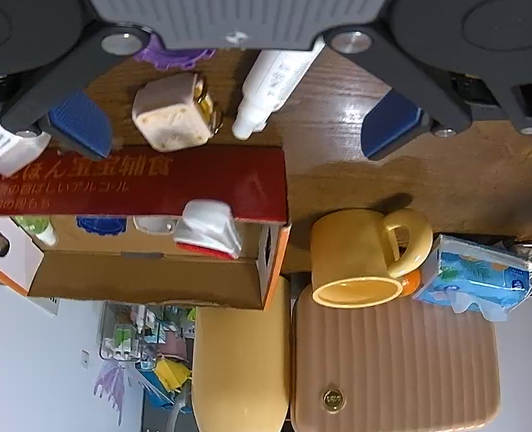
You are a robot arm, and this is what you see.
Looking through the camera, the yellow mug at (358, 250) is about 14.7 inches away.
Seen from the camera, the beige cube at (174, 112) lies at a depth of 9.2 inches.
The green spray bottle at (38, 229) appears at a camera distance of 14.7 inches.
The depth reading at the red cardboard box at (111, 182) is 11.1 inches.
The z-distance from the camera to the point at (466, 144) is 11.9 inches.
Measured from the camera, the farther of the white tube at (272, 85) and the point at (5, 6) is the white tube at (272, 85).
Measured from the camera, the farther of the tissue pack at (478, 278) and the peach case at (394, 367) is the peach case.
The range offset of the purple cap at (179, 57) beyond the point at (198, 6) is 6.3 inches.
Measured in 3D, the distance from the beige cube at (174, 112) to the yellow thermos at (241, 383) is 14.6 inches.
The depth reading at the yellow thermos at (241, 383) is 18.7 inches.
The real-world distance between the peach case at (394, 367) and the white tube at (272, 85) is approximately 16.1 inches.
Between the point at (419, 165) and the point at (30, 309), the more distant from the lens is the point at (30, 309).
